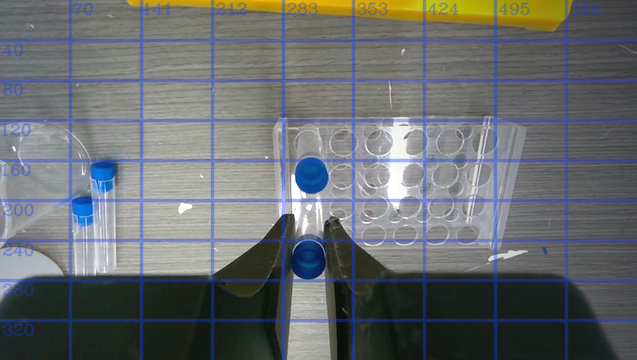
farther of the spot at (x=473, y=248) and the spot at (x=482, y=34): The spot at (x=473, y=248).
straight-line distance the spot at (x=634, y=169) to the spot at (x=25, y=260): 0.43 metres.
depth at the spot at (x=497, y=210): 0.22 metres.
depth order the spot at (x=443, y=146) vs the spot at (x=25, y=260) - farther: The spot at (x=25, y=260).
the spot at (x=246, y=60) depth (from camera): 0.19 metres.
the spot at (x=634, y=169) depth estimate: 0.21 metres.
